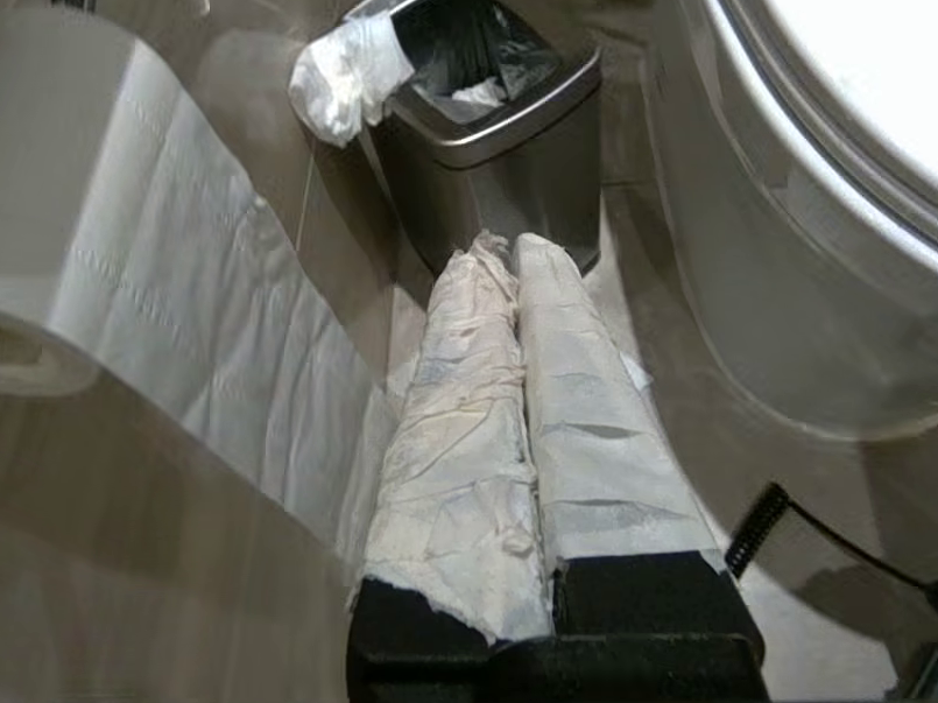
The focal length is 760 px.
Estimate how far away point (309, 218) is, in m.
0.633
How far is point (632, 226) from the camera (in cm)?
84.7
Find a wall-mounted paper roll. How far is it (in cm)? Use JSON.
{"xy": [84, 231], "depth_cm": 19.4}
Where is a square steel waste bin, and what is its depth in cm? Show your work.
Position in the image: (487, 167)
Edge pixels: (387, 113), (598, 110)
Span in pixels = √((598 - 387)² + (113 - 110)²) = 211 px
Real span ≈ 18.2 cm
Depth = focal length · real span / span in pixels = 760 · 18.2 / 211 = 65.6 cm
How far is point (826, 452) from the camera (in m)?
0.660
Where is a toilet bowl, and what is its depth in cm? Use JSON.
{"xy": [912, 60], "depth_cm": 36.2}
